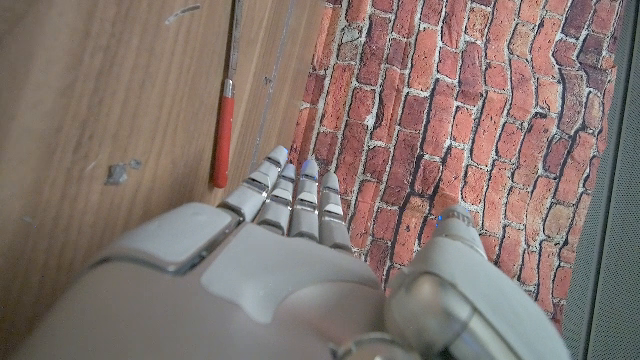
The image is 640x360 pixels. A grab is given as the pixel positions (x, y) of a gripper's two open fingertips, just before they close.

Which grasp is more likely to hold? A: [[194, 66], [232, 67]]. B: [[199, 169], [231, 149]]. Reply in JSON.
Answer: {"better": "B", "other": "slips"}

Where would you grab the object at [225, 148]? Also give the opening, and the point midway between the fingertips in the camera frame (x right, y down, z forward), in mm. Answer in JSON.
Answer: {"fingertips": [[203, 129], [233, 136]], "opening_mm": 59, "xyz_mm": [-103, -50, 222]}

